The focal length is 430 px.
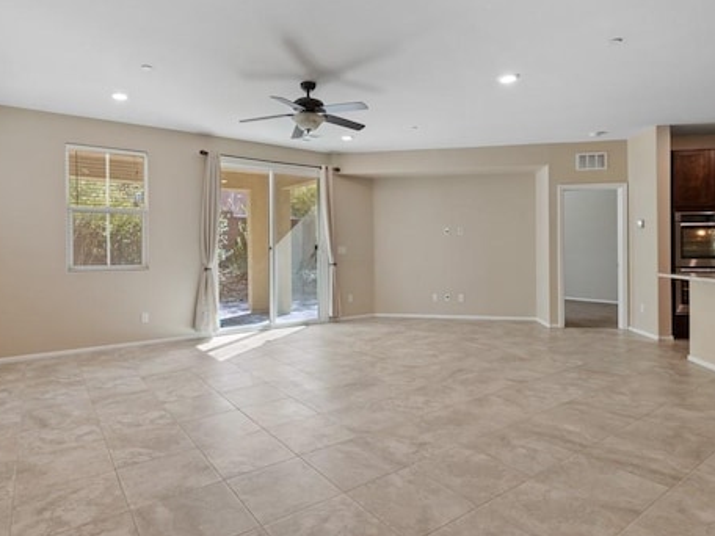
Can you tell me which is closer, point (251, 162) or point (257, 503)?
point (257, 503)

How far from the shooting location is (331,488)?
2310 millimetres

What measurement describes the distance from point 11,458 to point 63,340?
2755 millimetres

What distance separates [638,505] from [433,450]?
1036 mm

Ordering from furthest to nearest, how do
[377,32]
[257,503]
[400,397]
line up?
[400,397]
[377,32]
[257,503]

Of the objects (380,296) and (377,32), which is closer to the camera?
(377,32)

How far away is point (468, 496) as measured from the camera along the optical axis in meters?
2.27

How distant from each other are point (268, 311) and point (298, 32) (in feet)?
14.8

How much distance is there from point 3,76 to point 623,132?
290 inches

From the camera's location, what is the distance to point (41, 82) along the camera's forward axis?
3.86 metres

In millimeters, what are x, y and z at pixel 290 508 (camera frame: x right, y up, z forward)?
(-335, -1178, 2128)

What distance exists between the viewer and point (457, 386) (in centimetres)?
402

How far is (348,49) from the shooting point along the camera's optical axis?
11.0 ft

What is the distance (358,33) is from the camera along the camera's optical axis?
3.11 m

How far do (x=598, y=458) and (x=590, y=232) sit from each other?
806 cm

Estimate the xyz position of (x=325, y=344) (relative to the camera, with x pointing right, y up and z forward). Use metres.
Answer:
(-0.45, -1.00, 5.71)

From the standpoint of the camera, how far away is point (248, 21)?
2883mm

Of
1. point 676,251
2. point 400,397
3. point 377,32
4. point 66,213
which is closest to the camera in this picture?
point 377,32

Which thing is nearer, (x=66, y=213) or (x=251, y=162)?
(x=66, y=213)

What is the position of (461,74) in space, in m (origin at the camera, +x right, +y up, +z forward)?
(0.93, 1.77, 3.97)

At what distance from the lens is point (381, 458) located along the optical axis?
2639 millimetres

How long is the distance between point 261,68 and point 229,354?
3.19 metres

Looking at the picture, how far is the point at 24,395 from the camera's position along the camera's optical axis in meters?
3.58
